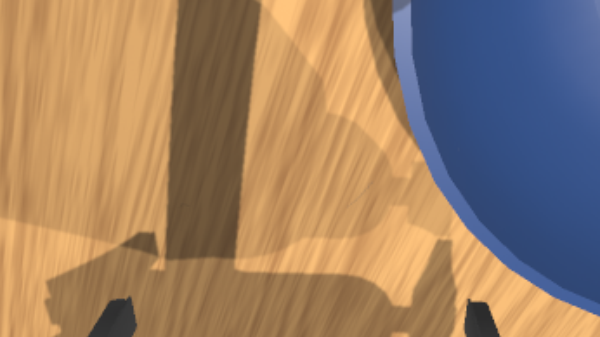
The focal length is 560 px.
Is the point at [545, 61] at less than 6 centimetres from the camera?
no

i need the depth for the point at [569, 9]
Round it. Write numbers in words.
twelve centimetres

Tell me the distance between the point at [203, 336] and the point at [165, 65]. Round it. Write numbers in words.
ten centimetres

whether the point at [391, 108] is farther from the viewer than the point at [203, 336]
no

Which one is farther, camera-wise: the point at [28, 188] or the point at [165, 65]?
the point at [28, 188]

